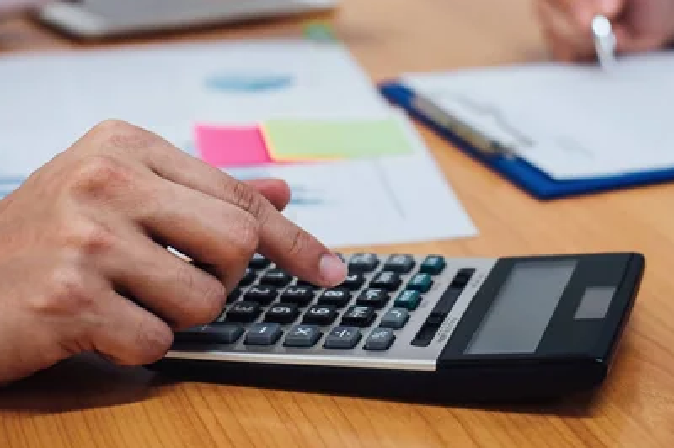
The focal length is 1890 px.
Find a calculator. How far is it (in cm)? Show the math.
Location: (420, 327)
Edge pixels: (174, 344), (629, 314)
Apparent span = √((629 - 174)² + (344 - 314)²) = 456 px
Physical span ≈ 19.4 cm
Distance = focal length · physical span / apparent span = 1890 · 19.4 / 456 = 80.4 cm
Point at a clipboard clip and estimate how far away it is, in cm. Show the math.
Location: (460, 128)
Edge pixels: (411, 100), (513, 157)
Apparent span = √((513 - 411)² + (157 - 100)²) = 117 px
Physical span ≈ 6.4 cm
Distance = focal length · physical span / apparent span = 1890 · 6.4 / 117 = 103.4 cm
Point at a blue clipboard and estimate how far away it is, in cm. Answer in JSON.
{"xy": [528, 169], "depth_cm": 99.1}
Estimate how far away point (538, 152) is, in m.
1.007
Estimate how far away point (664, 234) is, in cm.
93.0
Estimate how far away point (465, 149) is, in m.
1.031
